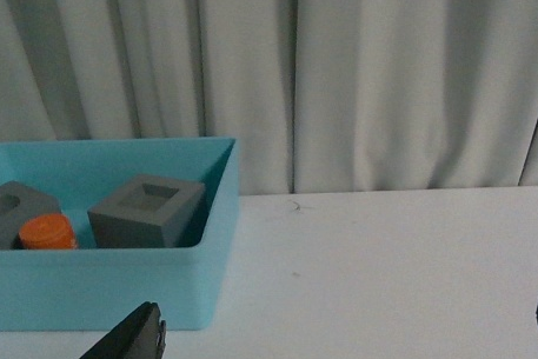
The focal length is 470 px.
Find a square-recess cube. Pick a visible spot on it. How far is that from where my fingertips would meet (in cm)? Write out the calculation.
Where the fingertips would meet: pixel (329, 306), depth: about 10.0 cm
Square-recess cube: pixel (148, 213), depth: about 47.6 cm
Ahead = object depth - fingertip depth = 47.6 - 10.0 = 37.6 cm
Right of the fingertips: about -15.4 cm
Down from the fingertips: about -1.0 cm
Distance = sqrt(ahead^2 + right^2 + down^2) = sqrt(37.6^2 + (-15.4)^2 + (-1.0)^2) = 40.6 cm
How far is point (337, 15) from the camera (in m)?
0.521
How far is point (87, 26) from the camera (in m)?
0.532
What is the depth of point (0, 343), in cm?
44.7
